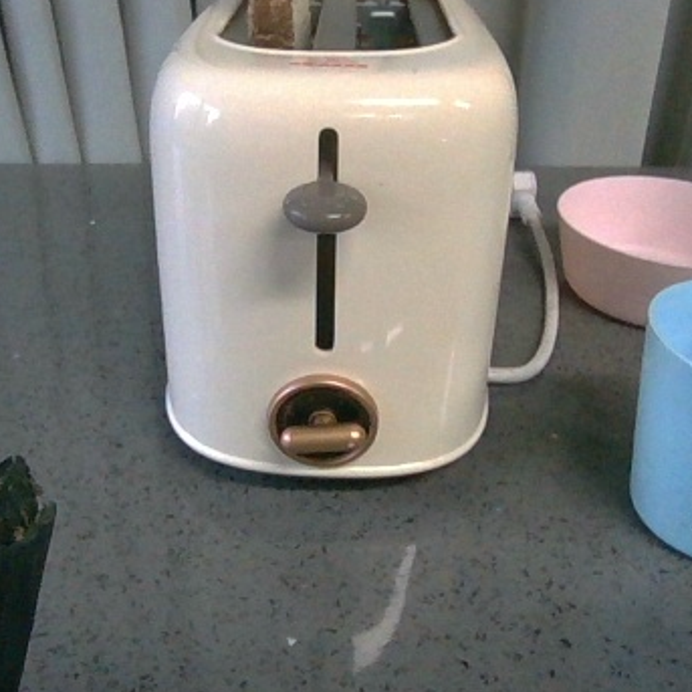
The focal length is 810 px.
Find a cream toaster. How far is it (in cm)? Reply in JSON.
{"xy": [333, 174], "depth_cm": 24.5}
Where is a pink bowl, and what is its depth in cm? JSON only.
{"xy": [638, 235], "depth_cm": 48.5}
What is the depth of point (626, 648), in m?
0.253
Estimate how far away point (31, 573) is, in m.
0.097
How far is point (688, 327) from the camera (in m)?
0.298
